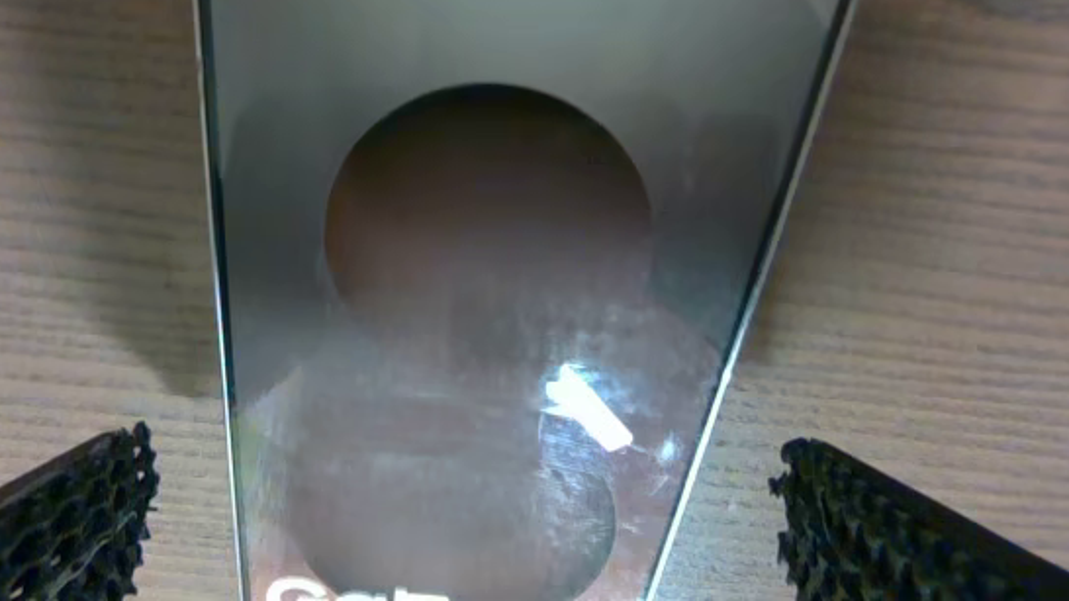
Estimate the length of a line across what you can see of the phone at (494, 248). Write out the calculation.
True span ≈ 8.5 cm
Edges: (214, 248), (772, 248)
Apparent span = 772 − 214 = 558 px
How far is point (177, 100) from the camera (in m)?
0.09
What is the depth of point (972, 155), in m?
0.09
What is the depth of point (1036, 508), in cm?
12.2
